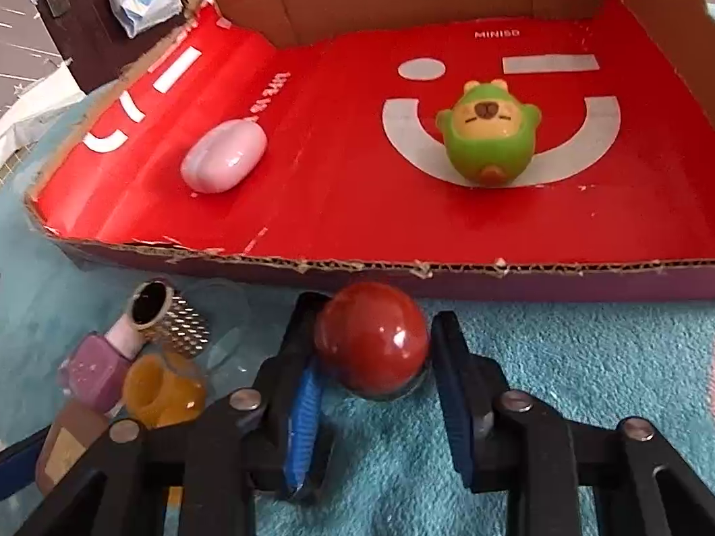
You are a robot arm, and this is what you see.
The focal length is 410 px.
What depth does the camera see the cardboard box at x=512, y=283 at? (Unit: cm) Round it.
12 centimeters, roughly.

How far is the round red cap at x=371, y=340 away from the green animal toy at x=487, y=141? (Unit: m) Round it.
Around 0.10 meters, point to point.

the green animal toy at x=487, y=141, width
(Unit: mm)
That'd be about 41 millimeters.

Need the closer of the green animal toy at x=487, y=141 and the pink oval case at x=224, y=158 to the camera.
The green animal toy is the nearer one.

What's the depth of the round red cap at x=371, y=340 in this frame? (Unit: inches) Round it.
Maybe 3 inches.

